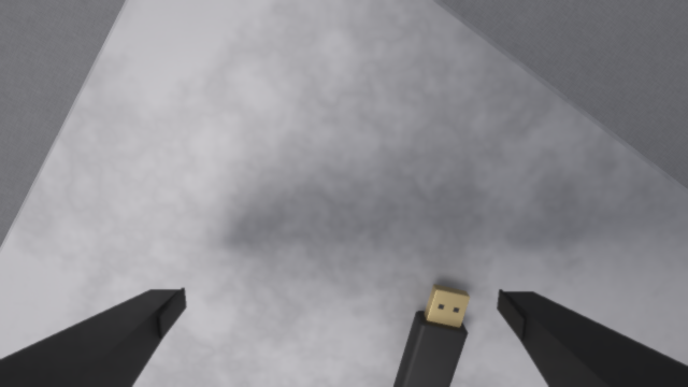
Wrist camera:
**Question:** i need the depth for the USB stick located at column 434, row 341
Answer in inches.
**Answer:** Looks like 5.1in.

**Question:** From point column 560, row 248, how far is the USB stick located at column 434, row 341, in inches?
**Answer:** It comes to 2.1in.

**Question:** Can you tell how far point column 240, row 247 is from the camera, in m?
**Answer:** The depth is 0.134m.

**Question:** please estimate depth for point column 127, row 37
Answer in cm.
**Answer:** I'd estimate 11.9cm.

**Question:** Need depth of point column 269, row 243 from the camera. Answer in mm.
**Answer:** 134mm or so.

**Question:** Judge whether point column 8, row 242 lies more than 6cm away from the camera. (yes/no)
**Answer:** Yes

